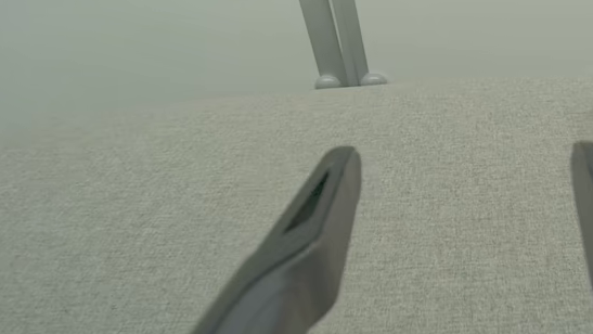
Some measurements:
**distance from camera to the surface at x=74, y=288?**
about 32.9 centimetres

**At what distance from the camera does the surface at x=15, y=197 appear?**
about 43.0 centimetres

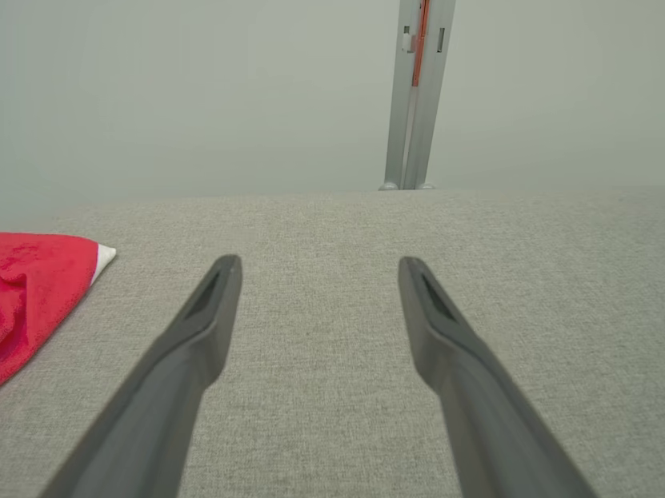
**distance from camera to the surface at x=438, y=149?**
about 71.2 centimetres

**At what distance from the camera does the surface at x=268, y=172 appear?**
about 71.3 centimetres

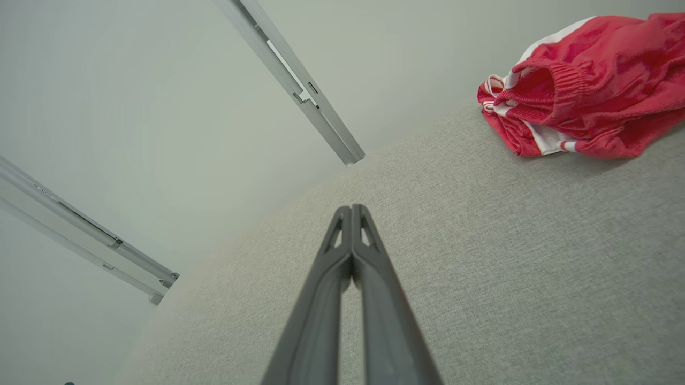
**distance from camera to the surface at x=253, y=89?**
about 71.9 centimetres

**At what distance from the camera does the surface at x=115, y=345 appear?**
about 97.4 centimetres

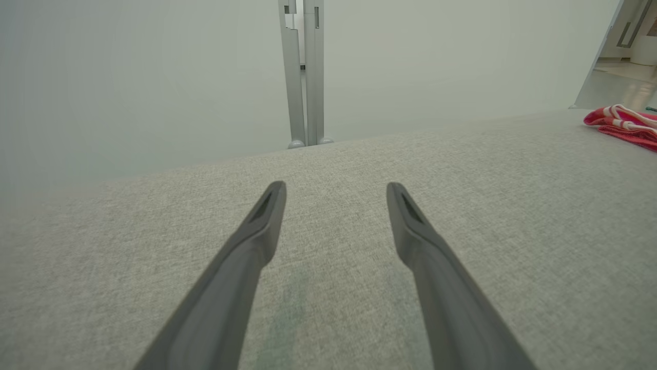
**distance from camera to the surface at x=594, y=217?**
about 16.1 centimetres

**At what distance from the camera does the surface at x=235, y=60 appear?**
about 46.0 centimetres

